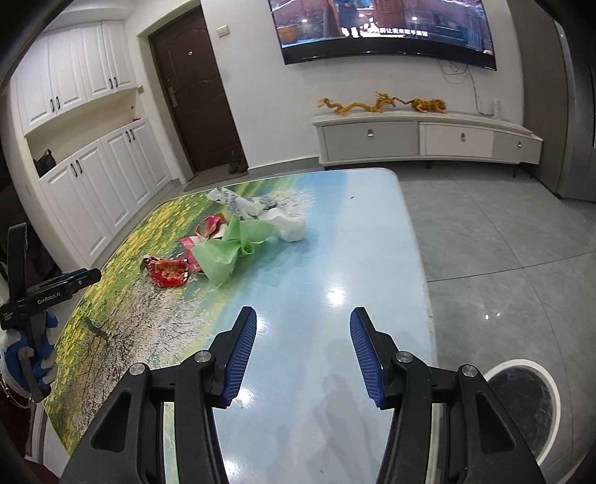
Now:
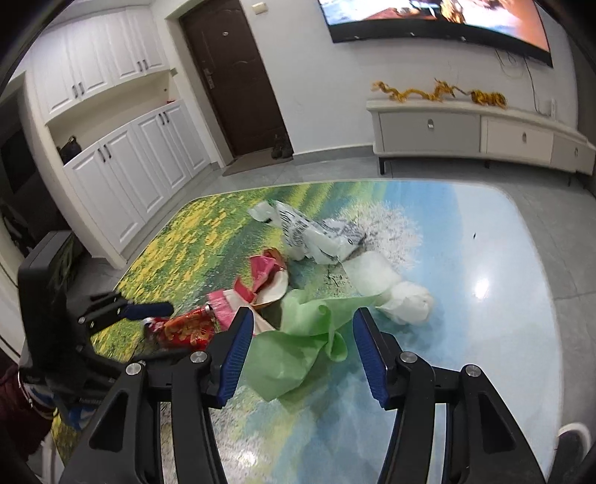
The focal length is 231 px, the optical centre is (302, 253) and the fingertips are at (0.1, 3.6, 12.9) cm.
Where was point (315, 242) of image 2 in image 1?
[242, 206]
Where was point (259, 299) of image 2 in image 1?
[210, 238]
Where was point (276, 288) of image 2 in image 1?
[220, 233]
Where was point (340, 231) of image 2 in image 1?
[258, 199]
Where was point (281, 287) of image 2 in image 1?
[222, 232]
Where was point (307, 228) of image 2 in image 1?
[237, 197]
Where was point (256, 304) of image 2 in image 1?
[208, 241]
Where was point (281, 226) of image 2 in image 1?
[224, 200]
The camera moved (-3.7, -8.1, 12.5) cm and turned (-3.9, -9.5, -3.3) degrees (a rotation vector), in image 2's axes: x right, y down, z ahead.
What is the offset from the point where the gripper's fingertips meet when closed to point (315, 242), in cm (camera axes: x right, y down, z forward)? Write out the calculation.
Match in image 1: (242, 206)
Lens distortion: too large to triangulate
Estimated depth ≈ 18.4 cm
Right of the camera = (x - centre x) × depth / focal length = (315 - 302) × 18.4 / 231 = 1.0 cm
Down from the camera = (y - centre y) × depth / focal length = (242 - 253) × 18.4 / 231 = -0.9 cm
Offset = (right, down, depth) - fingertips = (1.0, -0.9, 18.4) - (0.1, 3.6, 12.9) = (0.9, -4.5, 5.5) cm
Between the fingers? no
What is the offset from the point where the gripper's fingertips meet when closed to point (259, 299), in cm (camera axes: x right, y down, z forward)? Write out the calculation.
Match in image 1: (210, 238)
Lens distortion: small
Without the rotation = (210, 238) rotated by (3.9, 9.5, 3.3) degrees = (253, 219)
Shift in y = 219 - 299 = -80 px
Pixels from centre = 219 - 253 = -34 px
Depth = (focal length × move down - pixels from centre × move ahead) / shift = (231 × (-8.1) - (-34) × 12.5) / (-80) = (-1871.1 - (-425)) / (-80) = -1446.1 / (-80) = 18.1 cm
Right of the camera ≈ -3.5 cm
Down from the camera ≈ 3.6 cm
Offset = (right, down, depth) - fingertips = (-3.5, 3.6, 18.1) - (0.1, 3.6, 12.9) = (-3.6, 0.0, 5.2) cm
Between the fingers? no
